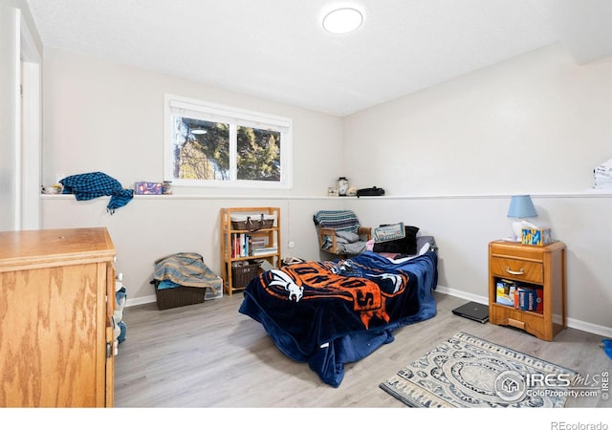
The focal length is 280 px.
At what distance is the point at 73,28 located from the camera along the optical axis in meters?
2.36

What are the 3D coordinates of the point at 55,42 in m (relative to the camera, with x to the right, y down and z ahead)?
(-2.28, -1.57, 2.57)

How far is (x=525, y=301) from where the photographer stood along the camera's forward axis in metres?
2.30

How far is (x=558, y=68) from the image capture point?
2504mm

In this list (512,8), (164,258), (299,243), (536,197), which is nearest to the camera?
(512,8)

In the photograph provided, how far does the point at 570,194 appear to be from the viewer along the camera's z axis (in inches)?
94.7

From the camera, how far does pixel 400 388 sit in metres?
1.62

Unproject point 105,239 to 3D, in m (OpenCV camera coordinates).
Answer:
(-0.83, 0.10, 1.17)

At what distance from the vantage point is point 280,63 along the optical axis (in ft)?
9.57

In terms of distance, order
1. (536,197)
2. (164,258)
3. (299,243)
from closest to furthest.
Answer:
(536,197)
(164,258)
(299,243)

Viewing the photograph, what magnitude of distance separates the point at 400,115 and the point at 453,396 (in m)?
3.33

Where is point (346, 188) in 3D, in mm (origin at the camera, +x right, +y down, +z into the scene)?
(660, -427, 4582)

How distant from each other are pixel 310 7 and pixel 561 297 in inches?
123

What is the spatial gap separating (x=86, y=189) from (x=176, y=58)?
154 centimetres

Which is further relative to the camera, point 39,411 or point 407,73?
point 407,73

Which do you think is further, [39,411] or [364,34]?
[364,34]

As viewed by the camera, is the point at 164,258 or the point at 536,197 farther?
the point at 164,258

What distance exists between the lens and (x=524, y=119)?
2723mm

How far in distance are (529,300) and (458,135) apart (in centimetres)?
188

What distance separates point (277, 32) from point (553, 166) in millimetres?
2718

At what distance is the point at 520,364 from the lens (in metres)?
1.85

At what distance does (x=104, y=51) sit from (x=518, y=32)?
374 centimetres

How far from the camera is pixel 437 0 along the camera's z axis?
202 cm
